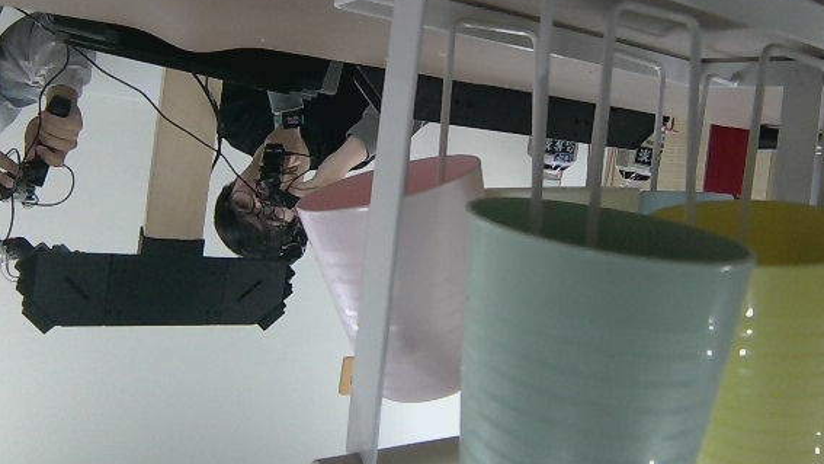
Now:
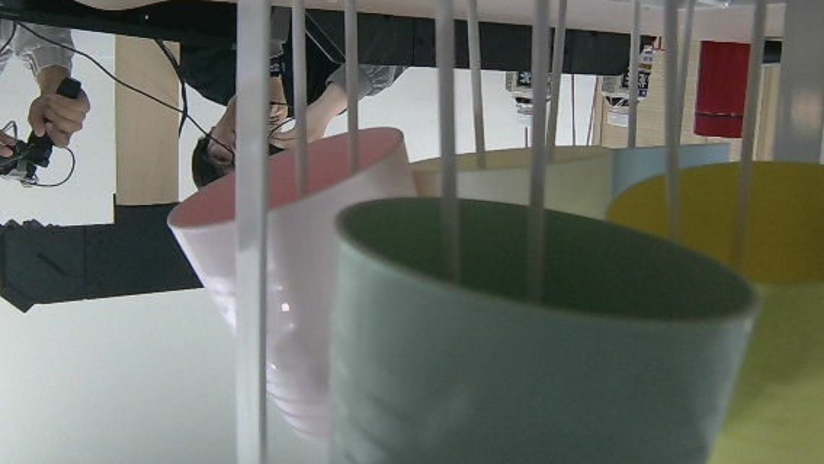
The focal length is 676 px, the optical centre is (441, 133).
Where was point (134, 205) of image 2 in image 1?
[160, 239]
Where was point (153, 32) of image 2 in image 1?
[223, 74]
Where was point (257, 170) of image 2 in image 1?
[400, 163]
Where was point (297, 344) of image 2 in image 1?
[393, 311]
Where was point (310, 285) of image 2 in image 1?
[409, 264]
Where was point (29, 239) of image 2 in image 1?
[59, 262]
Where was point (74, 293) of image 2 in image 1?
[94, 318]
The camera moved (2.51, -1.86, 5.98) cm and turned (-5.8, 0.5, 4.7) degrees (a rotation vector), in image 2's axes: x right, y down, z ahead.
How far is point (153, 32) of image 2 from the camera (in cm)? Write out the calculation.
Same point in image 1: (223, 74)
Lens distortion: small
Without the rotation = (223, 74) rotated by (5.8, -0.5, -4.7) degrees = (207, 23)
Shift in x = 207 - 153 = 54 px
Pixels from centre = 207 - 441 = -234 px
Depth = (focal length * move right - pixels from centre * move ahead) / shift = (676 * 2.51 - (-234) * 5.98) / 54 = (1696.76 - (-1399.32)) / 54 = 3096.08 / 54 = 57.3 cm
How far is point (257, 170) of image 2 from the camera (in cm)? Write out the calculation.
Same point in image 1: (400, 163)
Lens distortion: small
Without the rotation = (400, 163) rotated by (5.8, -0.5, -4.7) degrees = (394, 98)
Shift in x = 394 - 257 = 137 px
Pixels from centre = 394 - 441 = -47 px
Depth = (focal length * move right - pixels from centre * move ahead) / shift = (676 * 2.51 - (-47) * 5.98) / 137 = (1696.76 - (-281.06)) / 137 = 1977.82 / 137 = 14.4 cm
